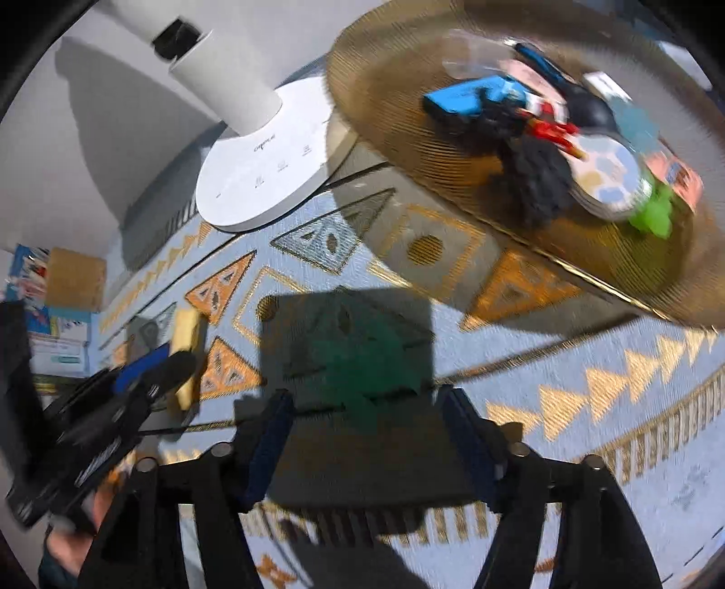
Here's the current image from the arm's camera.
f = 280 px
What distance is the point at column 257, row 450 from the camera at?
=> 7.7 centimetres
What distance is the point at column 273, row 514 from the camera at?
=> 14.7 centimetres
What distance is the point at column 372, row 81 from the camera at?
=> 12.9 centimetres
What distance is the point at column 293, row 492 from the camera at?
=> 14.5 centimetres
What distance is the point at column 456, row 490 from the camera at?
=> 11.6 centimetres
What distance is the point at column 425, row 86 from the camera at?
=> 14.7 centimetres
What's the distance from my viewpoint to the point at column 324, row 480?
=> 13.9 centimetres
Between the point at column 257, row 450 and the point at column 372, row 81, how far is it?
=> 20.3 centimetres
